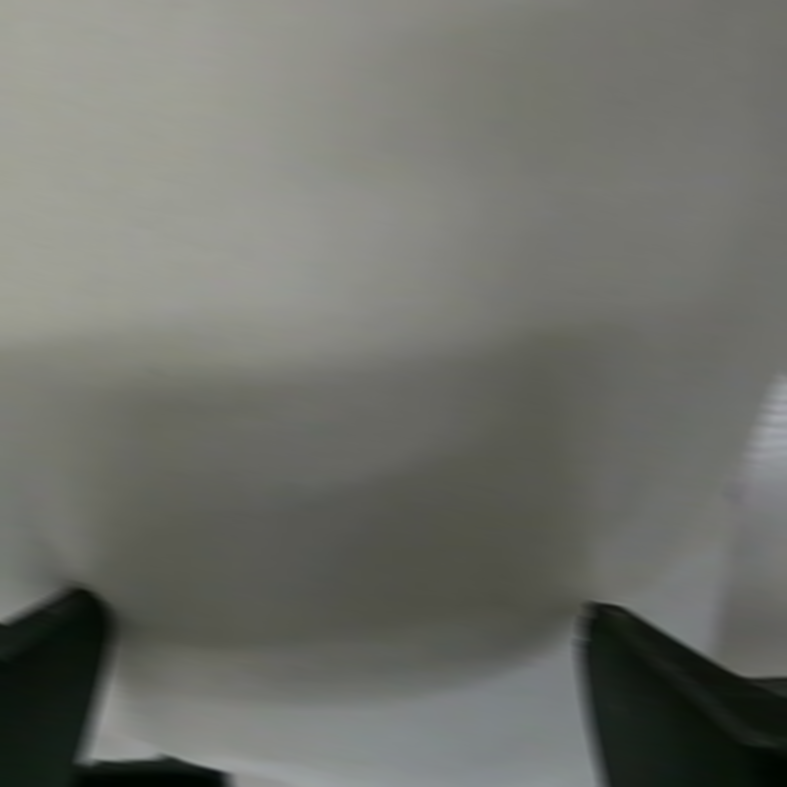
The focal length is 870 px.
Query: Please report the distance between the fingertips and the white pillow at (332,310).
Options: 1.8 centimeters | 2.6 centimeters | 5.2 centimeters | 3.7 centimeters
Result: 5.2 centimeters
